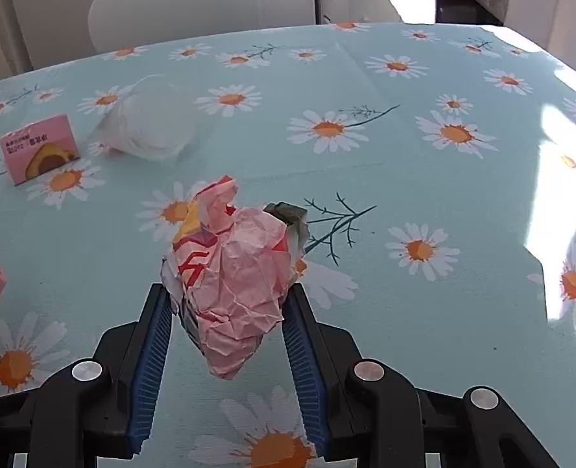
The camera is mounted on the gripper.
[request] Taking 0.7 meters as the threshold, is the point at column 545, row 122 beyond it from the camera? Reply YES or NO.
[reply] NO
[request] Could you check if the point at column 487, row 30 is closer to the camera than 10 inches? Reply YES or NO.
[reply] NO
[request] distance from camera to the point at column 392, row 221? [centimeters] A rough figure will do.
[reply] 23 centimeters
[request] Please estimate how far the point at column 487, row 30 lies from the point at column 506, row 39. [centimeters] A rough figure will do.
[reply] 4 centimeters
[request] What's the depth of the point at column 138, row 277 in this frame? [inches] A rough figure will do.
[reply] 8 inches
